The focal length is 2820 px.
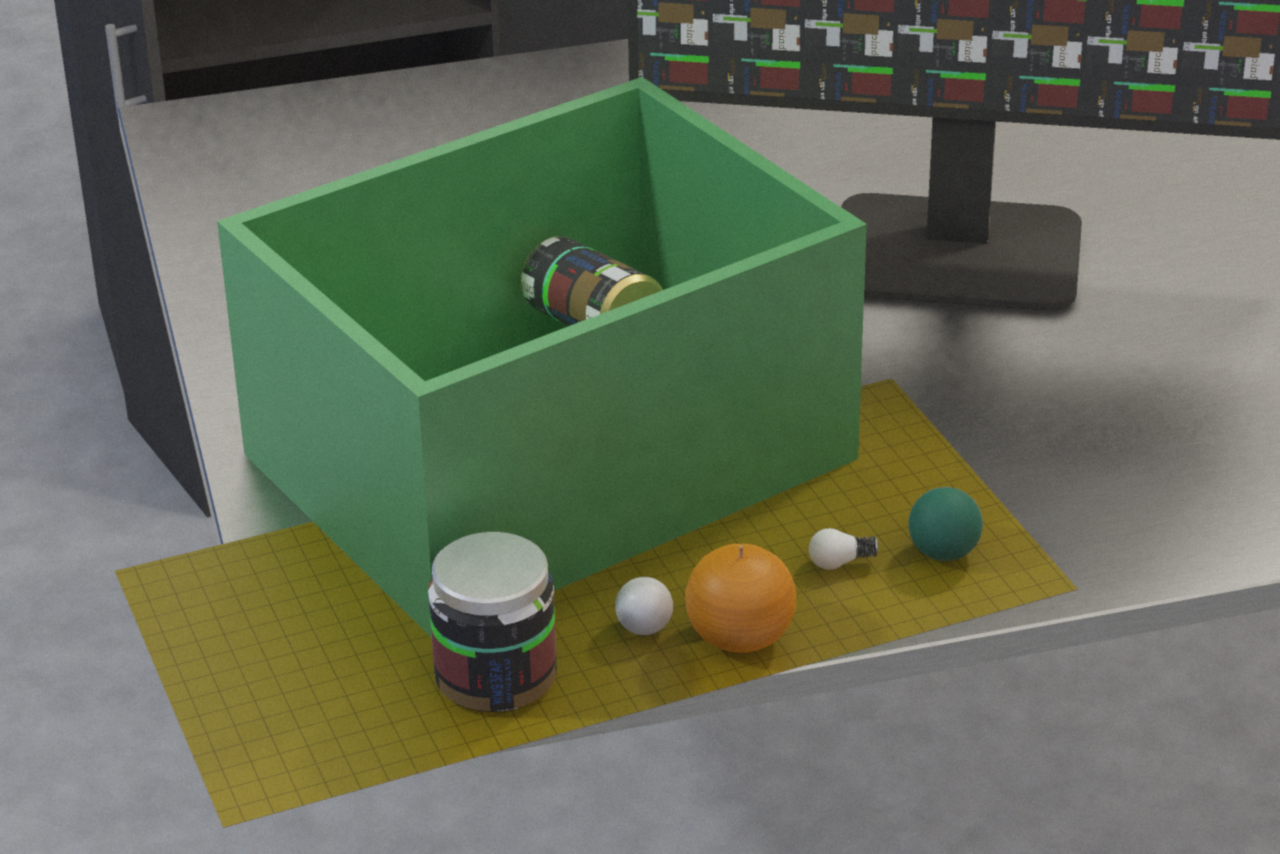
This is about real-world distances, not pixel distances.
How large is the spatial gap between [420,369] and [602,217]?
0.666 ft

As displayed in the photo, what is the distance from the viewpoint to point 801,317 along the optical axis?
216.4 centimetres

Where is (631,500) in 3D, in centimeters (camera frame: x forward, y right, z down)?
(214.9, -0.6, 5.6)

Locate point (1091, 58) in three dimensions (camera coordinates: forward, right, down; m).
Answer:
(2.407, 0.385, -0.314)

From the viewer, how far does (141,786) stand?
3153 millimetres

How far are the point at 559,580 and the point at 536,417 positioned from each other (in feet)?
0.514

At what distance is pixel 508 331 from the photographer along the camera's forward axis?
2389 mm

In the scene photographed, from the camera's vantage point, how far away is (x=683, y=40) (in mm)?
2461

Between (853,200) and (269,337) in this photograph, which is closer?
(269,337)

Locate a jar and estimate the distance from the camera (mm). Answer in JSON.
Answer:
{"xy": [492, 622], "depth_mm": 1978}

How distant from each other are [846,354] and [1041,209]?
449mm

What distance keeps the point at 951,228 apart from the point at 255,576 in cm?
74.3

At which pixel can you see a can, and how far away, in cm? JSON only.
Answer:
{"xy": [579, 281], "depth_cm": 228.5}

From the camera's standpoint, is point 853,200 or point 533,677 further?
point 853,200

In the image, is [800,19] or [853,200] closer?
[800,19]

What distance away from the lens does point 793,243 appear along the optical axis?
2.135 metres

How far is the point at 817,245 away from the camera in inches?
84.12

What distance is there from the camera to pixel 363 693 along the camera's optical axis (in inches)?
80.70

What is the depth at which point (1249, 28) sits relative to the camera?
2.367m
